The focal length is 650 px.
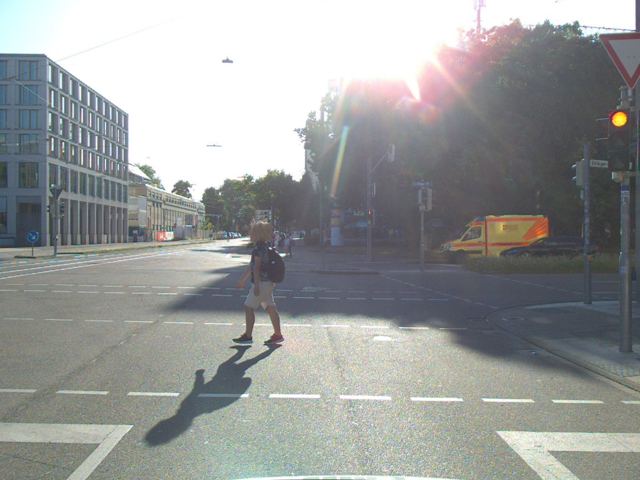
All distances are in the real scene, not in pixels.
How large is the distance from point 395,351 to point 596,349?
285 centimetres

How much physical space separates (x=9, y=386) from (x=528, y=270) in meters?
21.0

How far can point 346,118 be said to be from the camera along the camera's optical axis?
166 feet

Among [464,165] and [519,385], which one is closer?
[519,385]

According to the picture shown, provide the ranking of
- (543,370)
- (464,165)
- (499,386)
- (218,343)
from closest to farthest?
1. (499,386)
2. (543,370)
3. (218,343)
4. (464,165)

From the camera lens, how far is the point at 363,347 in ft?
30.9

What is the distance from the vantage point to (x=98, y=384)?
675cm

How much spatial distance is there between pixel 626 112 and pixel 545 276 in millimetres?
15111

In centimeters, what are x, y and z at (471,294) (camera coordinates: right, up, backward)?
(412, -142, -1765)

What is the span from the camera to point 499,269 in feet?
81.2

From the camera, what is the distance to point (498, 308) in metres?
14.6

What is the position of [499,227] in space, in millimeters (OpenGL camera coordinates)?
(10482, 705, -37731)

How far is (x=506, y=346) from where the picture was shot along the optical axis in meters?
9.72

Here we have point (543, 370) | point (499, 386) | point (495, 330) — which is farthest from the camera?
point (495, 330)

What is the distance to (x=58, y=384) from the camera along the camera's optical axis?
678cm

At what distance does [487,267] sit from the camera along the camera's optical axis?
24.7 meters

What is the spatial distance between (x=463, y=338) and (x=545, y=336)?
134 centimetres

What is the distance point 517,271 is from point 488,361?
1682 cm

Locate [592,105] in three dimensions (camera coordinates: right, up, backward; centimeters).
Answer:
(1851, 875, -4384)

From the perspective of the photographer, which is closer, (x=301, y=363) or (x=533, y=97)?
(x=301, y=363)

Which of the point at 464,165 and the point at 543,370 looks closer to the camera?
the point at 543,370

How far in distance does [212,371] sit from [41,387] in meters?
1.82

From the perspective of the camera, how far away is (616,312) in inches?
495
